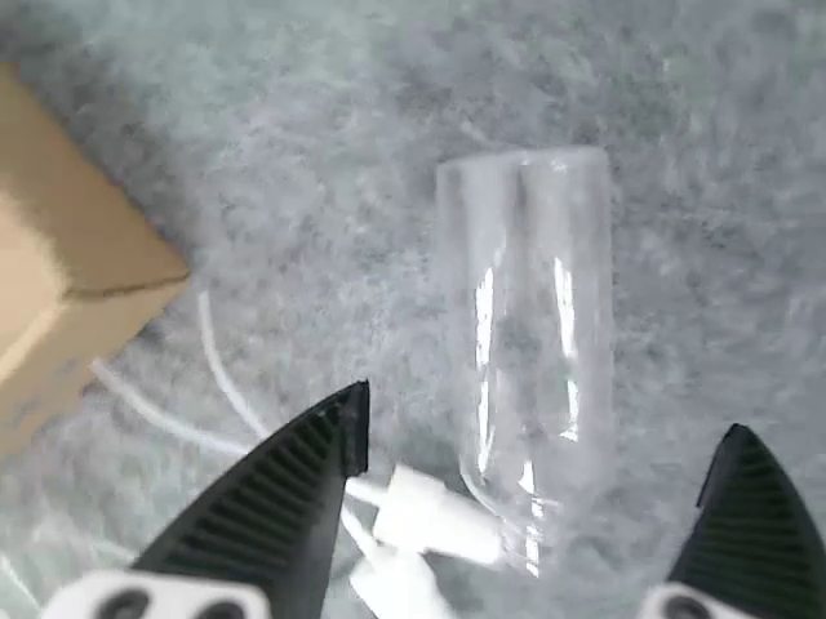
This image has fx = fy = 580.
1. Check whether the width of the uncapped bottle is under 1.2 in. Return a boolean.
false
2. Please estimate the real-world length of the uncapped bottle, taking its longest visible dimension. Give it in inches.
~5.2 in
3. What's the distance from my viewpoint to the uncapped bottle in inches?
~6.9 in
